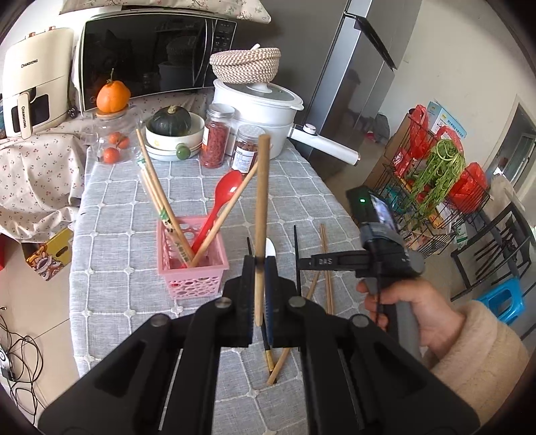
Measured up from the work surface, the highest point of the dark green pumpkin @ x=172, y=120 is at 0.114 m.
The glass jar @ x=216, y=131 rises 0.143 m from the work surface.
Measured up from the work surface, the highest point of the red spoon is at 0.148 m.
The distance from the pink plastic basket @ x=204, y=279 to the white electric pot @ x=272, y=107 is 0.369 m.
